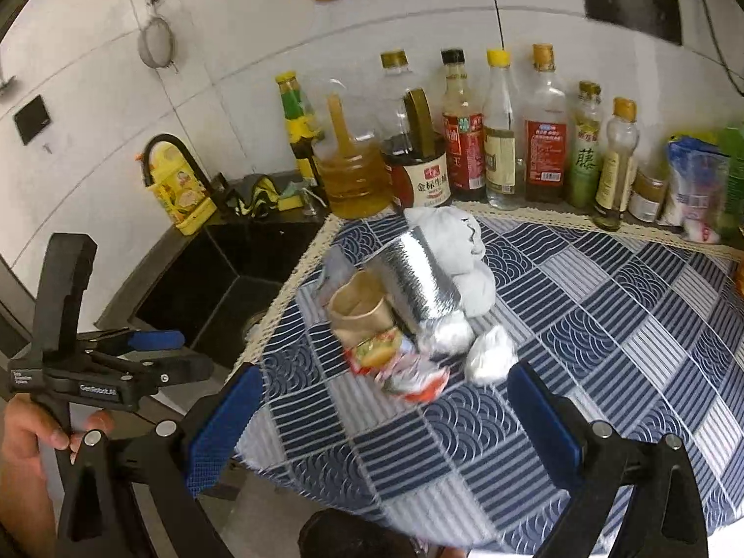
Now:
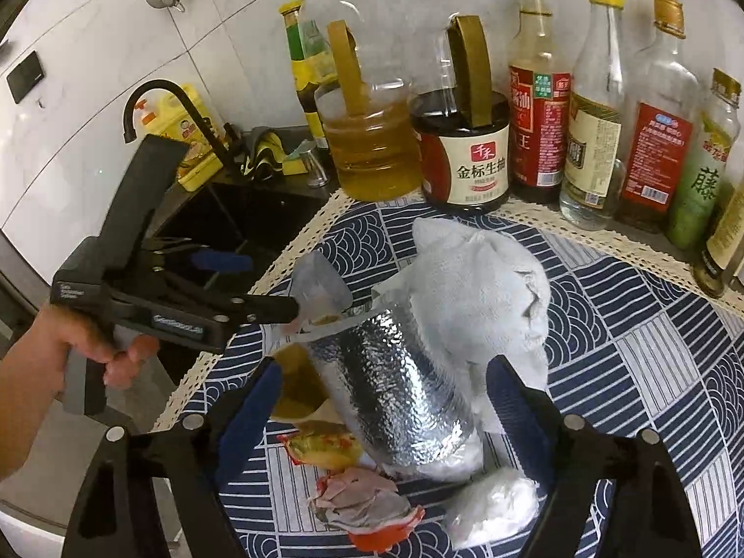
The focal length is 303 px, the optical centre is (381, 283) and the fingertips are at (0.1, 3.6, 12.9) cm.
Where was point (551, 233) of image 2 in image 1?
[484, 217]
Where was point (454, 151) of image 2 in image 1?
[413, 174]
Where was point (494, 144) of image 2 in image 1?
[438, 166]
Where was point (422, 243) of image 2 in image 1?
[411, 219]
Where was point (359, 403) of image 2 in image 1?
[401, 284]
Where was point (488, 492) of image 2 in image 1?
[483, 338]
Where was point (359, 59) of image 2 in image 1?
[345, 118]
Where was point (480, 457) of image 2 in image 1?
[470, 330]
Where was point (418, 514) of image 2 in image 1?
[446, 370]
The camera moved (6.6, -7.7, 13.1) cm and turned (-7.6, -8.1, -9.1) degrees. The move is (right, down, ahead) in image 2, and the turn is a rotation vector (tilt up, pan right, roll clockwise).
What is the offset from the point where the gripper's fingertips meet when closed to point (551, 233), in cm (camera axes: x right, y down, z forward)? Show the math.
Same point in image 1: (484, 217)
Lens distortion: large, but it mostly cancels out here
Without the rotation = (484, 217) rotated by (7.6, 8.1, 9.1) degrees = (553, 190)
Parallax in y = 190 - 233 = -43 px
Pixels from centre = 190 - 283 = -93 px
Depth = (focal length * move down - pixels from centre * move ahead) / parallax = (303 * (-7.7) - (-93) * 13.1) / (-43) = (-2333.1 - (-1218.3)) / (-43) = -1114.8 / (-43) = 25.9 cm
Right of the camera: about 16.7 cm
Down from the camera: about -4.8 cm
From the fingertips = (right, down, depth) - fingertips = (16.7, -4.8, 25.9) - (0.1, 3.6, 12.9) = (16.6, -8.4, 13.0) cm
If I closed now, would that point be between the fingertips? no
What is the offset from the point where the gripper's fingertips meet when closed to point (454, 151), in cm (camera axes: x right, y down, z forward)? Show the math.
Same point in image 1: (413, 174)
Lens distortion: small
Without the rotation = (413, 174) rotated by (7.6, 8.1, 9.1) degrees = (482, 133)
Parallax in x = 482 - 454 = 28 px
Pixels from centre = 482 - 381 = 101 px
Depth = (focal length * move right - pixels from centre * move ahead) / parallax = (303 * 6.6 - 101 * 13.1) / 28 = (1999.8 - 1323.1) / 28 = 676.7 / 28 = 24.2 cm
Right of the camera: about 6.4 cm
Down from the camera: about -11.6 cm
From the fingertips = (right, down, depth) - fingertips = (6.4, -11.6, 24.2) - (0.1, 3.6, 12.9) = (6.3, -15.2, 11.3) cm
If I closed now, would that point be between the fingertips? no
